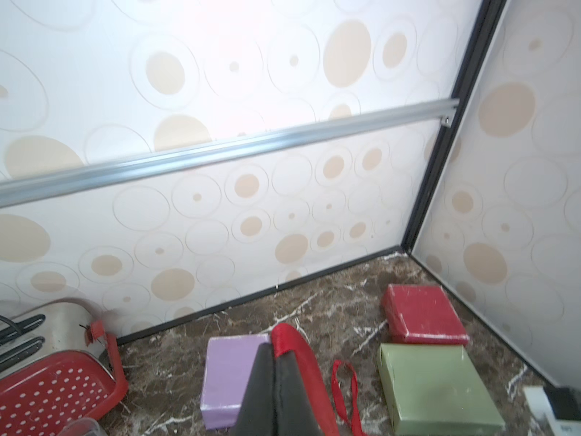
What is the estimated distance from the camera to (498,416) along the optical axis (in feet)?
1.471

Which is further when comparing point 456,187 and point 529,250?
point 456,187

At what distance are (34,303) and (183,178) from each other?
421 millimetres

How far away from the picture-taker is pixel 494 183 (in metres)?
0.619

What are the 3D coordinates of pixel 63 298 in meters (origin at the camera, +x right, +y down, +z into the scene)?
(-0.512, 0.171, 0.513)

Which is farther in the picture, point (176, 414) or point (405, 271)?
point (405, 271)

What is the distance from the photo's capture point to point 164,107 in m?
0.404

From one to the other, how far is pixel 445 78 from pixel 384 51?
0.198 meters

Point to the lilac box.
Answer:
(226, 369)

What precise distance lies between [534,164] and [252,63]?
1.975 feet

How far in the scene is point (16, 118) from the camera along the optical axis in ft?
1.093

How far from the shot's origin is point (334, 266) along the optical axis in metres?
0.814

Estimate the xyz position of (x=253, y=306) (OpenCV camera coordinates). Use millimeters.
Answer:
(-108, 233, 681)

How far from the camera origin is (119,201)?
45.7 cm

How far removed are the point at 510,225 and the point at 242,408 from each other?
0.758 m

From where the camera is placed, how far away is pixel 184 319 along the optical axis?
0.661m

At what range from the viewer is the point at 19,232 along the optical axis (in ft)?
1.349

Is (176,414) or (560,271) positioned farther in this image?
(560,271)
